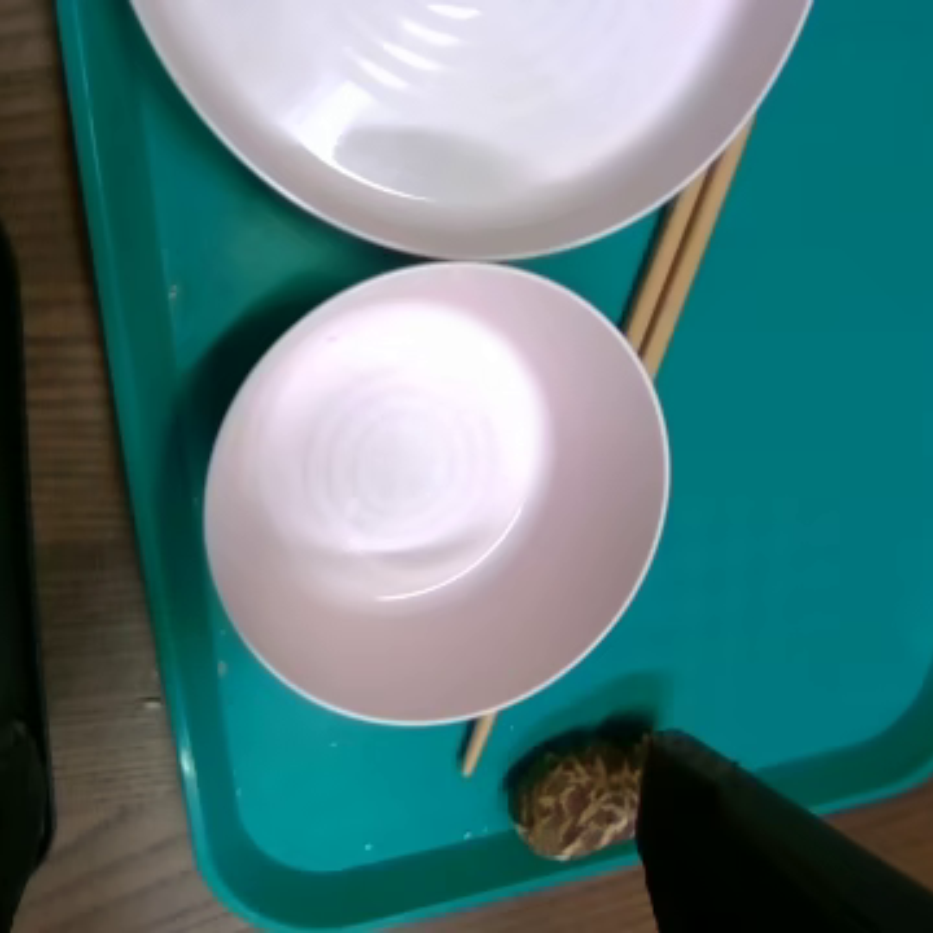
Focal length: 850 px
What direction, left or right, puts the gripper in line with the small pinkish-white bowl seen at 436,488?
Right
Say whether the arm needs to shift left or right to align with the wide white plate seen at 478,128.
Right
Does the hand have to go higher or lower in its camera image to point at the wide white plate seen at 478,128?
Up
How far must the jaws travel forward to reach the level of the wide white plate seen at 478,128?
17.3 cm
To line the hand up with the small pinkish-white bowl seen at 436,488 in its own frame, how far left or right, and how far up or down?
Right: 2.7 cm; down: 4.2 cm
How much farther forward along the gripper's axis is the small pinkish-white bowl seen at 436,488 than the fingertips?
15.0 cm
